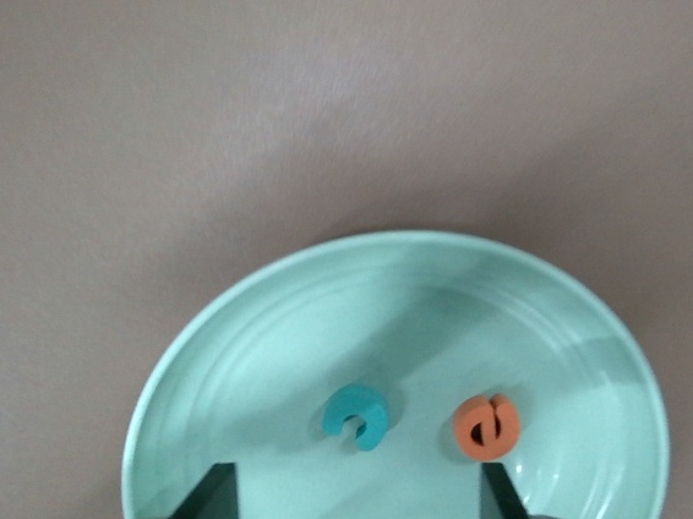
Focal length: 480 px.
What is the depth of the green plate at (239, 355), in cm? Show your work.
Real size ≈ 18.4 cm
Opposite edges: (136, 409), (664, 409)
Apparent size = 664 − 136 = 528 px
Depth = focal length × real size ÷ apparent size = 480 × 18.4 ÷ 528 = 16.7 cm
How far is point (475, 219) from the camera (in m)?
0.17
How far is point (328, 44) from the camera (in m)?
0.16
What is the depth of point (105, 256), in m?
0.17
